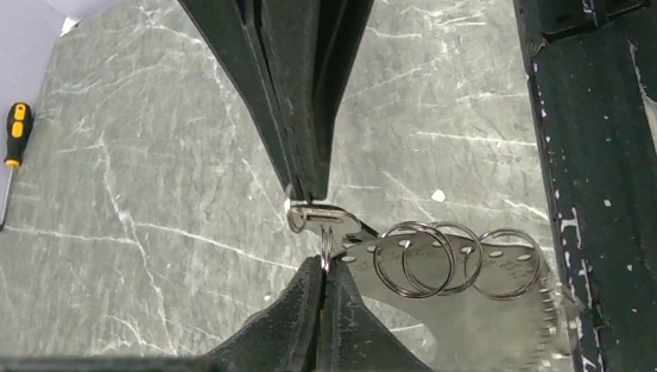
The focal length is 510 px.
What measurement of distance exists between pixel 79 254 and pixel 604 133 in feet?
1.767

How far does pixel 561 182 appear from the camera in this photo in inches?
12.67

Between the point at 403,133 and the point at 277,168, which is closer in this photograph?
the point at 277,168

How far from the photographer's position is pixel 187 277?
0.475 meters

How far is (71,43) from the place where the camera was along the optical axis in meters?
0.817

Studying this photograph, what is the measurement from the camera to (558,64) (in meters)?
0.354

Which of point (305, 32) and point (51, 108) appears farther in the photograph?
point (51, 108)

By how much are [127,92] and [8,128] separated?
0.235 m

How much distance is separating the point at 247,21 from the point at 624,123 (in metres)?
0.271

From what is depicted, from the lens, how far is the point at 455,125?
0.382m

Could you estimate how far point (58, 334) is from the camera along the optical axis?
0.549 m

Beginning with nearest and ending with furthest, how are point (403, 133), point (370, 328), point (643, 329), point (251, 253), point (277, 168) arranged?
point (370, 328) → point (277, 168) → point (643, 329) → point (403, 133) → point (251, 253)

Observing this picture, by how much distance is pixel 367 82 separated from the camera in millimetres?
448

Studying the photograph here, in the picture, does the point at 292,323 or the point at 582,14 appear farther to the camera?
the point at 582,14

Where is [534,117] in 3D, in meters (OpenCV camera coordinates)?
(0.143, -0.048, 0.351)

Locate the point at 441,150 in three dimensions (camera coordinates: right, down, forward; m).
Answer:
(0.085, -0.026, 0.381)

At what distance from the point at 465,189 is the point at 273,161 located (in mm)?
226

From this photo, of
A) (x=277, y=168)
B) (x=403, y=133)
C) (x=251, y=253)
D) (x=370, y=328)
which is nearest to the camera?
(x=370, y=328)

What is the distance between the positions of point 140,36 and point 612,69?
1.926ft

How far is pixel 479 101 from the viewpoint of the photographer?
37.9 cm

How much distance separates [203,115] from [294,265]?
0.742 ft

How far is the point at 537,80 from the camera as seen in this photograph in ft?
1.175

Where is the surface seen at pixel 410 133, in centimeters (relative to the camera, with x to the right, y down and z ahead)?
(6.5, -4.1, 40.2)
